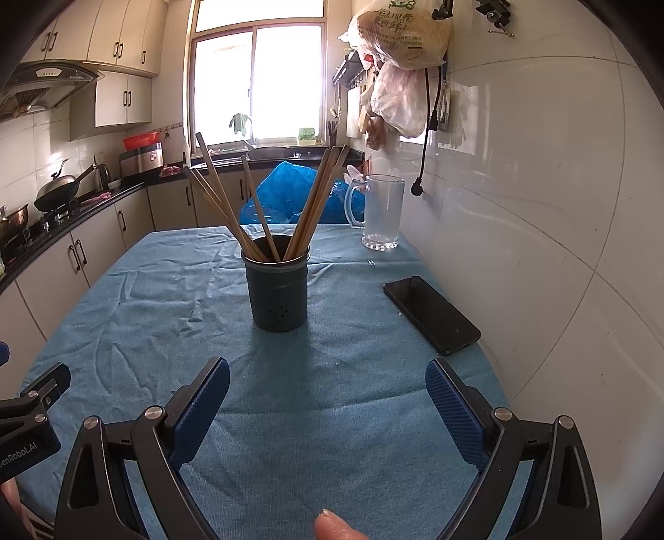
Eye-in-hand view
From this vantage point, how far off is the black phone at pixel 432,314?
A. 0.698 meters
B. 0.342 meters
B. 0.342 meters
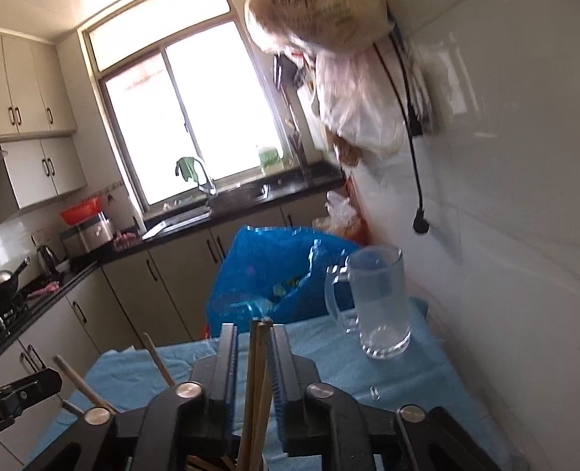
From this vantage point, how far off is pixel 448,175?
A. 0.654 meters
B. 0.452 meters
B. 0.452 meters
